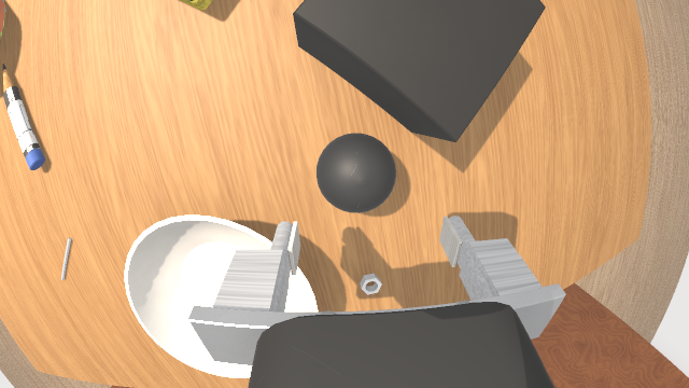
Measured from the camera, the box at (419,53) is 0.10 metres away.
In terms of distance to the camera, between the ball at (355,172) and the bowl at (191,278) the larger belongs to the bowl.
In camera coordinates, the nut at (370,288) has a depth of 0.20 metres.
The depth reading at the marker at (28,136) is 0.12 metres.
